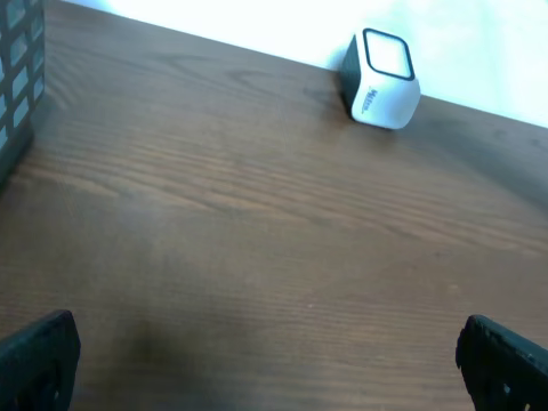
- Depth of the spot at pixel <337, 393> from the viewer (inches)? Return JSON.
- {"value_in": 9.0}
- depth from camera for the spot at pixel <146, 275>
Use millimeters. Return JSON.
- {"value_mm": 248}
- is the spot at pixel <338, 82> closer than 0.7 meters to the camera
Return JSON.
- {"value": true}
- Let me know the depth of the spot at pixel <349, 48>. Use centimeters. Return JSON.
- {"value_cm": 52.0}
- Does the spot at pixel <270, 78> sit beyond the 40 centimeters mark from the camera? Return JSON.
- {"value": true}
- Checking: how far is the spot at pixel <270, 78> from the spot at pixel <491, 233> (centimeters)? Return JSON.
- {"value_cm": 33.5}
